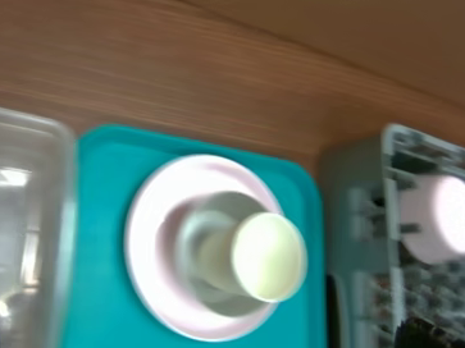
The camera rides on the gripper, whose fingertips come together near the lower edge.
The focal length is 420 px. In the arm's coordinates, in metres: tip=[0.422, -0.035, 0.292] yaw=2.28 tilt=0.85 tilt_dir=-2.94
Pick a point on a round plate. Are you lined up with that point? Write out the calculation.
Round plate: at (197, 177)
Where the gripper would land if it went straight down: (22, 303)
Offset right in the image ~ 0.160 m
Offset up in the image ~ 0.131 m
Image right, in the arm's axes = (cos(yaw), sin(yaw)) = (cos(2.28), sin(2.28)) = (-0.651, 0.759)
Image up, in the arm's axes = (-sin(yaw), cos(yaw)) = (-0.759, -0.651)
Move = offset right * image right + offset up * image up = 0.160 * (-0.651, 0.759) + 0.131 * (-0.759, -0.651) = (-0.204, 0.036) m
New position = tip + move = (0.422, -0.035) + (-0.204, 0.036) = (0.218, 0.001) m
Distance to move = sqrt((-0.204)**2 + 0.036**2) = 0.207 m
Lined up (within 0.02 m)? 0.207 >= 0.02, so no
